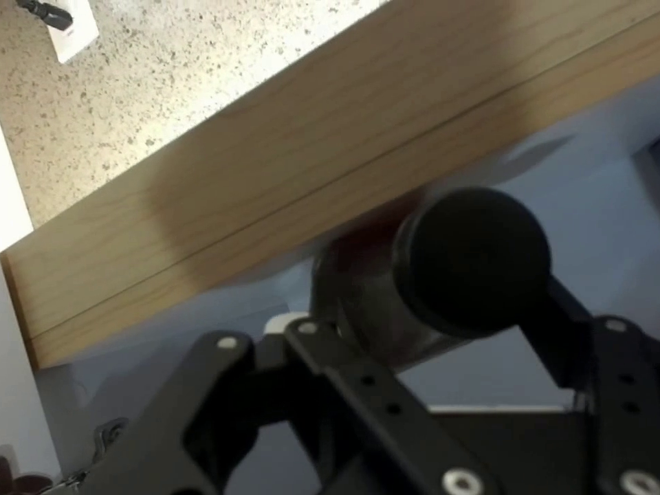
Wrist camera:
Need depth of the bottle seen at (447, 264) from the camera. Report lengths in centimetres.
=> 13.5
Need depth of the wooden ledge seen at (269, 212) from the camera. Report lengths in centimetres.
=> 21.2
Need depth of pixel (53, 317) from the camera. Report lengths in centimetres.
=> 26.1
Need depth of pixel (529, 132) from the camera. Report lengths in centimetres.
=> 17.3
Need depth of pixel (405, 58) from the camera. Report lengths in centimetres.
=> 18.7
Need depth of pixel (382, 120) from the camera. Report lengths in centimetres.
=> 19.1
